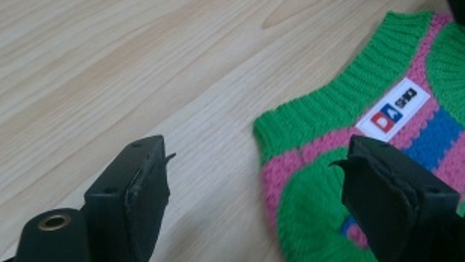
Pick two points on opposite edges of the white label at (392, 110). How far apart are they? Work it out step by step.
Physical size ≈ 1.5 cm
Opposite edges: (382, 100), (405, 123)
Size in pixels = √((405 - 382)² + (123 - 100)²) = 33 px
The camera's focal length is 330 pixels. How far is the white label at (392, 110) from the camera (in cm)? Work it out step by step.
Distance = focal length × physical size / size in pixels = 330 × 1.5 / 33 = 15.0 cm
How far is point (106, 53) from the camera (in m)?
0.16
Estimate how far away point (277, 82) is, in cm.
15.5
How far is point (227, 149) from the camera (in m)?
0.14
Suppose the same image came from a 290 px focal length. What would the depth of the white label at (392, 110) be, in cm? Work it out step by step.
Distance = focal length × physical size / size in pixels = 290 × 1.5 / 33 = 13.2 cm
